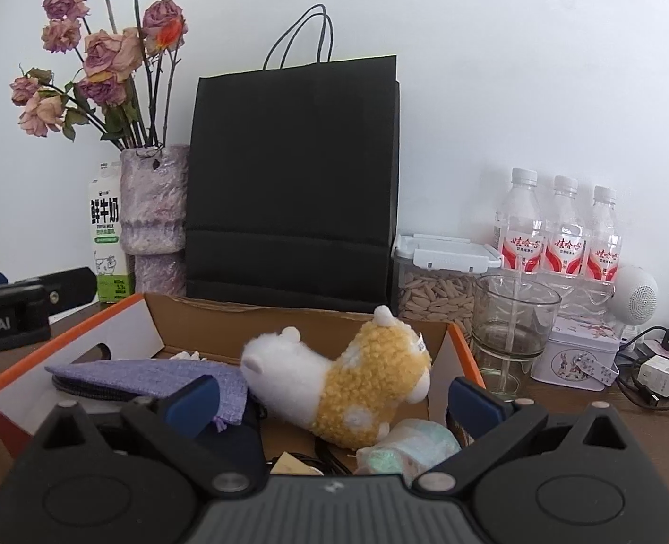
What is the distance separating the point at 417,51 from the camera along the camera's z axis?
39.9cm

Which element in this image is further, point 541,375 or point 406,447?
point 541,375

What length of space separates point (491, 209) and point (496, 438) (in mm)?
419

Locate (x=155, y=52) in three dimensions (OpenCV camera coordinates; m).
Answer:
(-0.208, -0.261, 0.313)

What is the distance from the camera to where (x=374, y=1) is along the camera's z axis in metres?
0.391

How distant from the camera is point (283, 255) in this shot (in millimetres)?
394

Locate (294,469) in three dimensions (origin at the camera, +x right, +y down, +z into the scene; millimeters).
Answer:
(-26, 122, 194)

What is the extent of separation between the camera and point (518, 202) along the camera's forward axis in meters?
0.379

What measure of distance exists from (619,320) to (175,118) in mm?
738

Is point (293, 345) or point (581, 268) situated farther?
point (581, 268)

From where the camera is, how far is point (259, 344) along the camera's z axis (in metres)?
0.238

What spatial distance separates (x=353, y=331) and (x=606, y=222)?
36.0 centimetres

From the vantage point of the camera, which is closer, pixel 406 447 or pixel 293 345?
pixel 406 447

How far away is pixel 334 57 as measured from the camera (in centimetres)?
42.6

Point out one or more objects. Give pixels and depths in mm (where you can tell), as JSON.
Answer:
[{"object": "pale wrapped pack", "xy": [409, 446], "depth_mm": 168}, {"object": "glass", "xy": [509, 327]}, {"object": "tin", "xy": [579, 356], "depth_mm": 304}, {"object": "purple cloth pouch", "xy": [144, 374], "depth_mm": 207}, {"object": "seed jar", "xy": [437, 280], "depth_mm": 356}]

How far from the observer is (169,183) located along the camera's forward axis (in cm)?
41.9

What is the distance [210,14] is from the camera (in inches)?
17.52

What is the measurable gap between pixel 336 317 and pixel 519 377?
7.45 inches
